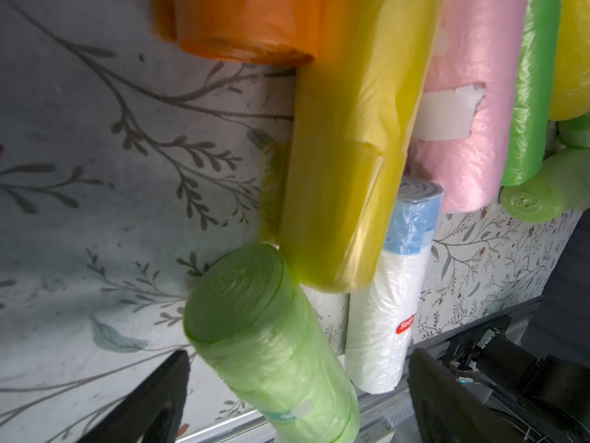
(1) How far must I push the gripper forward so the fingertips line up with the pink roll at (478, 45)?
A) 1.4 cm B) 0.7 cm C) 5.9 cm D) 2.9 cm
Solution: C)
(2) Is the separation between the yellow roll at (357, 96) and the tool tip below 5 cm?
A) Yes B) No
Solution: B)
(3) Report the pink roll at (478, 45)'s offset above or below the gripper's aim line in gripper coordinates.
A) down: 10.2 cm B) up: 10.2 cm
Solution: B)
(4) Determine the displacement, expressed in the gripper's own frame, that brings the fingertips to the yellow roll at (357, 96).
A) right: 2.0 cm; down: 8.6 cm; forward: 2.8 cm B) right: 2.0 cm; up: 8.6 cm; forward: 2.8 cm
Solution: B)
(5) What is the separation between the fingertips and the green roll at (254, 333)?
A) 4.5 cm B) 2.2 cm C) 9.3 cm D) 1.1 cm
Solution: B)
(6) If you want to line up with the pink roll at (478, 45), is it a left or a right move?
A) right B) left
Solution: A)
